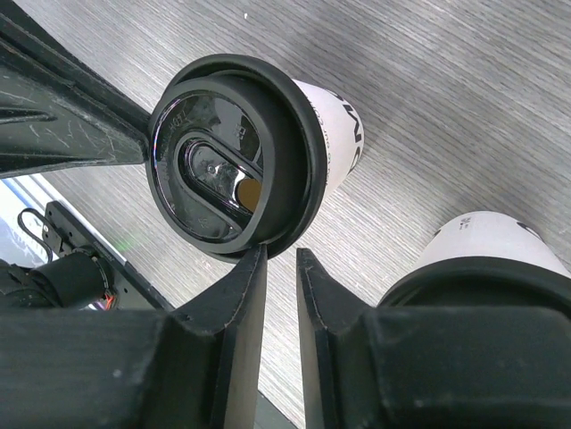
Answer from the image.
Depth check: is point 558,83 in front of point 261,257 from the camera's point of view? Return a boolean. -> false
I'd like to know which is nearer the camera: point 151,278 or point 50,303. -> point 50,303
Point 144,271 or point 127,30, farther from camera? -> point 144,271
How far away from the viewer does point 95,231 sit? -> 16.1 inches
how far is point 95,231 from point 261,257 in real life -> 14.0 inches
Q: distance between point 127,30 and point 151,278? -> 9.6 inches
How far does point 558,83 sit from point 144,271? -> 15.1 inches
